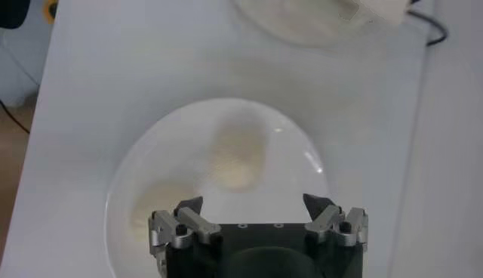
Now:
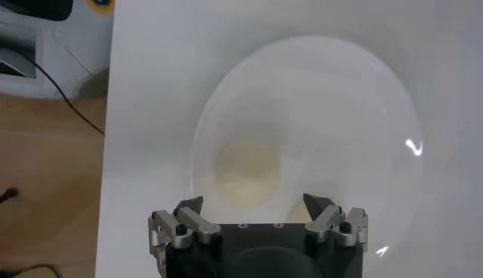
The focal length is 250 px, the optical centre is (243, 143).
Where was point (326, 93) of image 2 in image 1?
[246, 146]
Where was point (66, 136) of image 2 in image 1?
[4, 145]
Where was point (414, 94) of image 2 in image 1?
[327, 151]
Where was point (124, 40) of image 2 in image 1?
[54, 83]
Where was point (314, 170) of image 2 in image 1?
[230, 215]
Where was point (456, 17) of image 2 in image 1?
[364, 90]
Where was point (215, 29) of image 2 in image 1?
[147, 82]
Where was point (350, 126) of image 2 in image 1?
[267, 177]
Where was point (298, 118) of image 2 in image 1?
[218, 167]
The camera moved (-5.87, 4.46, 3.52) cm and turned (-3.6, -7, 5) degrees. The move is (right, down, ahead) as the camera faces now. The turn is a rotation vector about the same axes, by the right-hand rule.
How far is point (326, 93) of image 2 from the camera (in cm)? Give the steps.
Same point in image 1: (246, 146)
Lens distortion: small
With the camera's turn undone = (246, 146) rotated by (3.6, 7, -5) degrees = (276, 129)
Shift in x = 276 − 326 = -50 px
Pixels from centre = 276 − 243 = 33 px
Depth = (focal length × move right − pixels from centre × move ahead) ÷ shift = (250 × (-5.87) − 33 × 3.52) ÷ (-50) = (-1467.5 − 116.16) ÷ (-50) = -1583.66 ÷ (-50) = 31.7 cm
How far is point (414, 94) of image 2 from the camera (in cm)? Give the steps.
Same point in image 1: (327, 151)
Lens distortion: small
With the camera's turn undone = (327, 151) rotated by (3.6, 7, -5) degrees = (362, 126)
Shift in x = 362 − 414 = -52 px
Pixels from centre = 362 − 243 = 119 px
Depth = (focal length × move right − pixels from centre × move ahead) ÷ shift = (250 × (-5.87) − 119 × 3.52) ÷ (-52) = (-1467.5 − 418.88) ÷ (-52) = -1886.38 ÷ (-52) = 36.3 cm
